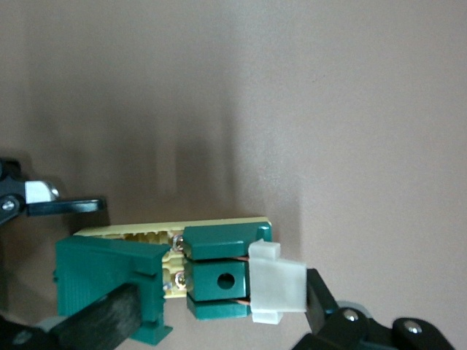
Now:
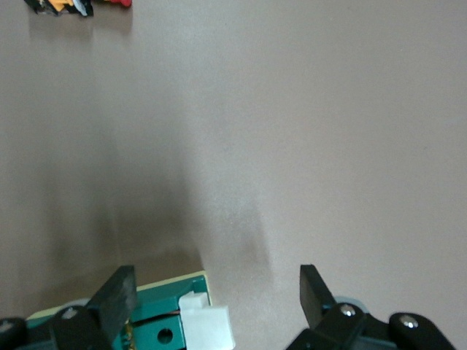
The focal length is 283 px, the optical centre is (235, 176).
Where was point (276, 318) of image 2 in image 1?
[339, 281]
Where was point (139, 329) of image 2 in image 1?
[198, 269]
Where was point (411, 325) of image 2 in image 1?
on the gripper
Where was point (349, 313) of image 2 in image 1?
on the gripper
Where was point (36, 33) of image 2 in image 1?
out of view
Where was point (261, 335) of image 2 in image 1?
hidden
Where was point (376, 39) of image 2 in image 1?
out of view
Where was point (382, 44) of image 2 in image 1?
out of view
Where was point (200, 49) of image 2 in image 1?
out of view
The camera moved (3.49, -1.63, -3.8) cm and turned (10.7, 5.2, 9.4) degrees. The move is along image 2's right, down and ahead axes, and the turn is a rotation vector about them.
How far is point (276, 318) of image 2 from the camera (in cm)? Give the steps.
Match in image 1: (339, 281)
Lens distortion: small
Without the rotation = (339, 281) rotated by (-10.7, -5.2, -9.4) degrees = (339, 323)
Disparity in x = 339 - 276 = 63 px
Pixels from centre = 339 - 235 = 104 px
Depth = (focal length × move right - pixels from centre × move ahead) / disparity = (283 × 3.49 - 104 × (-3.8)) / 63 = (987.67 - (-395.2)) / 63 = 1382.87 / 63 = 22.0 cm
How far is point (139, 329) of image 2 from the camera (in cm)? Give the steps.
Match in image 1: (198, 269)
Lens distortion: small
Without the rotation = (198, 269) rotated by (-10.7, -5.2, -9.4) degrees = (189, 342)
Disparity in x = 189 - 139 = 50 px
Pixels from centre = 189 - 235 = -46 px
Depth = (focal length × move right - pixels from centre × move ahead) / disparity = (283 × 3.49 - (-46) × (-3.8)) / 50 = (987.67 - 174.8) / 50 = 812.87 / 50 = 16.3 cm
